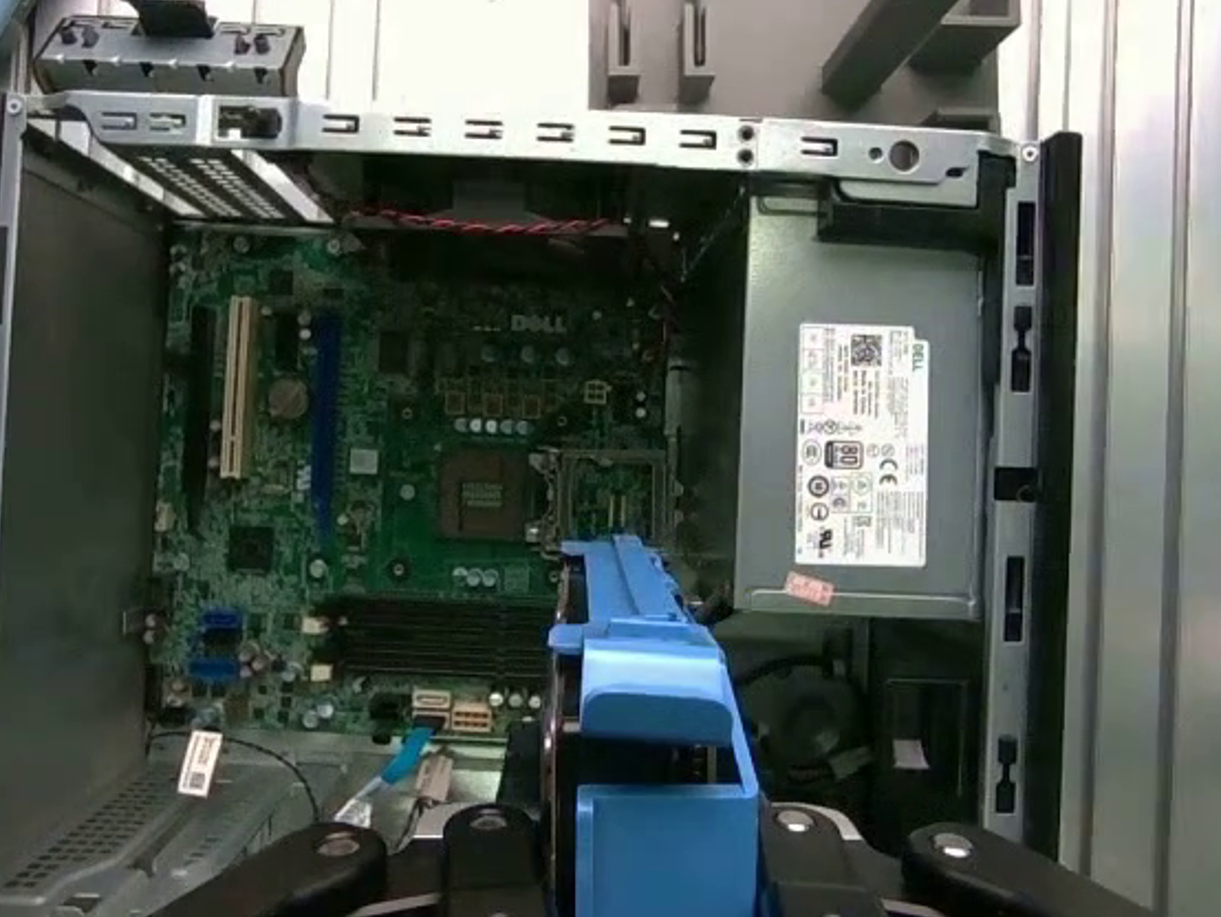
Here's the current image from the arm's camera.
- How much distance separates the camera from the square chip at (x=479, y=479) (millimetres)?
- Approximately 418 millimetres.
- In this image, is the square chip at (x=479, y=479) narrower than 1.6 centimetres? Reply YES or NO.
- NO
